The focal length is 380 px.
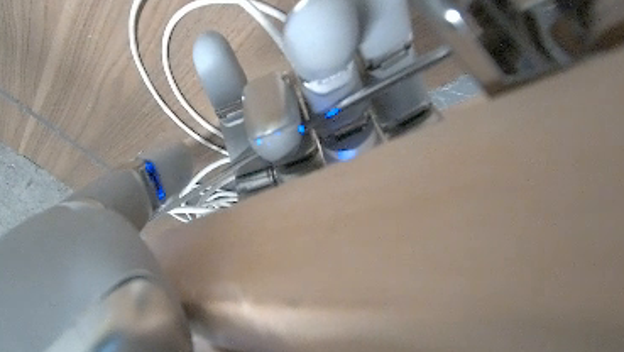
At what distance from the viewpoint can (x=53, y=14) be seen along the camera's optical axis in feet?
1.050

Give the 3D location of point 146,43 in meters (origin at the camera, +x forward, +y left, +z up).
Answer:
(0.320, 0.153, 0.113)

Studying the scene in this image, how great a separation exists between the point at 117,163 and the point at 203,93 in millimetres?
282

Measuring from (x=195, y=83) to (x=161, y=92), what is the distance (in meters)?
0.052

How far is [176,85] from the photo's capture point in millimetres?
354

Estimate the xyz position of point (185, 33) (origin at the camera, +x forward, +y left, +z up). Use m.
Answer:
(0.297, 0.107, 0.111)

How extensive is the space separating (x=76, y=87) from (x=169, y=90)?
0.488 ft

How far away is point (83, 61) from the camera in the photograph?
36.8cm

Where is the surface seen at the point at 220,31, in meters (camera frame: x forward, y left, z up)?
(0.286, 0.073, 0.107)

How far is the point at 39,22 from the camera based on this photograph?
0.335 metres

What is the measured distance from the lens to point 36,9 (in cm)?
32.2

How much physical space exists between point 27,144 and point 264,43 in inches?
23.11

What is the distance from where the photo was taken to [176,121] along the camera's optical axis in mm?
400

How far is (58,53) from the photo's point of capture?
36.8 cm

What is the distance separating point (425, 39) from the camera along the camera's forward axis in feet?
0.792

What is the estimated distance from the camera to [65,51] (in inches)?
14.24
